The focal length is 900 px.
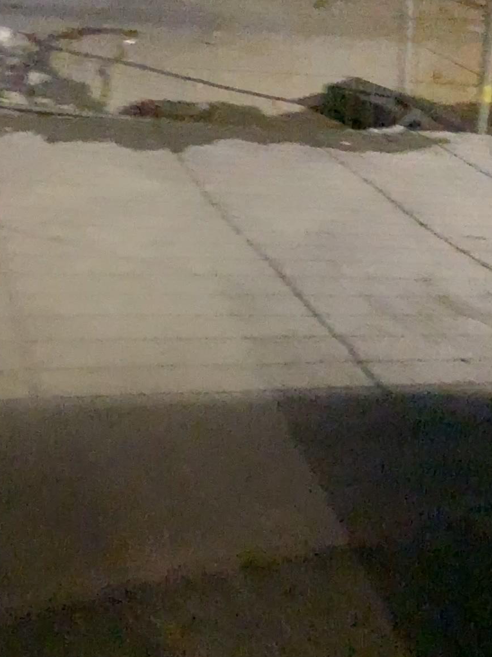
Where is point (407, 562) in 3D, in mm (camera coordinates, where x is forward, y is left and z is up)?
(1857, -333, -485)

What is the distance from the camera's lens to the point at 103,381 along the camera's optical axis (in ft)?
8.54

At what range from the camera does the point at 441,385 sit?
244 cm

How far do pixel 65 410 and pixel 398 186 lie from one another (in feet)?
6.43

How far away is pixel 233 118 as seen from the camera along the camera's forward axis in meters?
4.78

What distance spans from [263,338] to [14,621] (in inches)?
49.2

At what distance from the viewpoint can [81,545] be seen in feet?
6.41

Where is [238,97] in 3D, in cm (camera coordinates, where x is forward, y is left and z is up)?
(476, 4, 121)

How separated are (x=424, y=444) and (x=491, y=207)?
1605mm

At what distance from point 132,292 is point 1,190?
1453 mm

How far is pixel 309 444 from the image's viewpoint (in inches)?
88.5

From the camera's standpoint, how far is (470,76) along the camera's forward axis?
4.13 m

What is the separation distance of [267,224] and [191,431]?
1.43 metres

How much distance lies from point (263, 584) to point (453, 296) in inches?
55.0

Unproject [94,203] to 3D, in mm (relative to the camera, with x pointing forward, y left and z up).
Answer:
(3982, 675, 556)

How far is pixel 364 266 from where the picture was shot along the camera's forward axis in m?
3.16

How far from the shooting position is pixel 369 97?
4.44 metres

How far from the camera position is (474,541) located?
1900 millimetres
